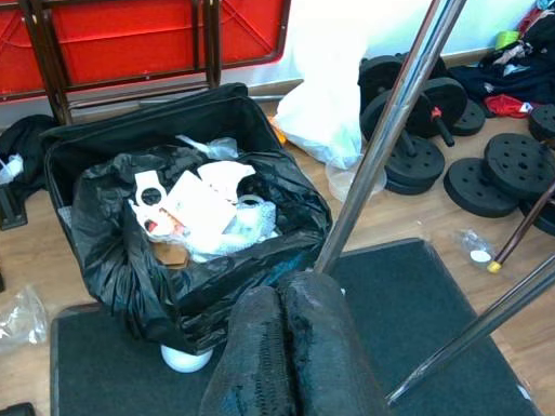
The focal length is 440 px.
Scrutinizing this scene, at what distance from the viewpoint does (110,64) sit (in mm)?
1016

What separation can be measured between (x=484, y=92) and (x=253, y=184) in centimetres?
95.8

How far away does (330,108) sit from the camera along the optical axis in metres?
1.175

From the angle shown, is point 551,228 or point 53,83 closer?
point 53,83

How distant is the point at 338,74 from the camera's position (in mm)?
1145

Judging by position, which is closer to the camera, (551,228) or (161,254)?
(161,254)

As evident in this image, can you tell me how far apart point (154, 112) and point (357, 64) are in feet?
1.811

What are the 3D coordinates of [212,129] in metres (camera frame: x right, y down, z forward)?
(-0.142, -0.172, 0.963)

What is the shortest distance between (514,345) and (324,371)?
41.55 inches

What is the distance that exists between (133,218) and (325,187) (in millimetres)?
544

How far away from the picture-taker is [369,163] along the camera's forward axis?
431 millimetres

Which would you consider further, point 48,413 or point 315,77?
point 315,77

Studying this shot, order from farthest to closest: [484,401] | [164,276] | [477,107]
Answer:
[477,107] > [484,401] > [164,276]

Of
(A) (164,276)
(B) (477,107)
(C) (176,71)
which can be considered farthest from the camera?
(B) (477,107)

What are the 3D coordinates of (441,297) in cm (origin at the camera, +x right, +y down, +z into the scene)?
(36.5, 20.0, 98.5)

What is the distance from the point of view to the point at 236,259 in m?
0.792

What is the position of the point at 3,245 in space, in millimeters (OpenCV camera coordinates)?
(-617, 85, 957)

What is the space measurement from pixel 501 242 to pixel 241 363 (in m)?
1.187

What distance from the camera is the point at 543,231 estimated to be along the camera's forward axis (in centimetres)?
115.7

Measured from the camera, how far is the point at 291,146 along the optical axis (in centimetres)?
125.2

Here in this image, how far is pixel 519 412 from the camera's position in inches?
33.61

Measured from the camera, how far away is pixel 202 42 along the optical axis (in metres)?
1.070

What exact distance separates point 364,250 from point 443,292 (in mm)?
196
